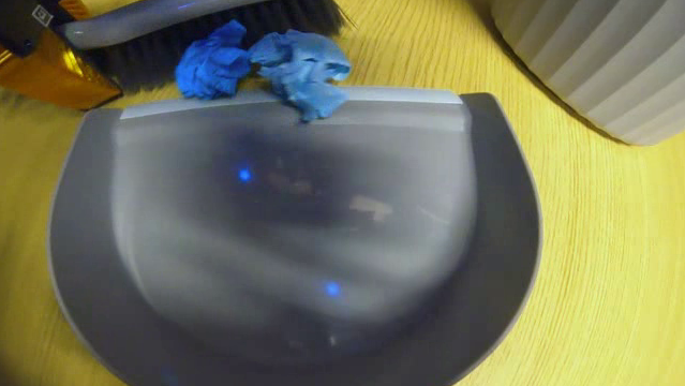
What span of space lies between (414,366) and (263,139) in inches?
5.22

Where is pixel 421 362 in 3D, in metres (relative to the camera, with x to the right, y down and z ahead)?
(0.032, 0.070, 0.111)

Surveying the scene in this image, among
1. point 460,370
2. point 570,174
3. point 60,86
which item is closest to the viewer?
point 460,370

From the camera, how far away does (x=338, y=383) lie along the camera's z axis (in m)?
0.11

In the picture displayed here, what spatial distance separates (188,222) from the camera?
150 millimetres

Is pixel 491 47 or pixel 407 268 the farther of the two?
pixel 491 47

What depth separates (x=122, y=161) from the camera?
155 mm

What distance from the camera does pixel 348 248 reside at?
0.495ft

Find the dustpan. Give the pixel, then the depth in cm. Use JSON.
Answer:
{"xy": [292, 271], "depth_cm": 14.5}

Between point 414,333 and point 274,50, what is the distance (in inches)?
6.34

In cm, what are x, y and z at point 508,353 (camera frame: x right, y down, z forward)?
(8.5, 8.3, 13.5)

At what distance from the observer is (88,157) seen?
136mm

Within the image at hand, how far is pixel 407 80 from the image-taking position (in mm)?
192

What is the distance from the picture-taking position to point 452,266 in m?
0.15

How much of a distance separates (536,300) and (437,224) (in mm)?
71

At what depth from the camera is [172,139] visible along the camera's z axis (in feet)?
0.53

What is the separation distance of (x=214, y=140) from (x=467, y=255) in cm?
13.6

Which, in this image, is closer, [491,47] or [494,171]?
[494,171]
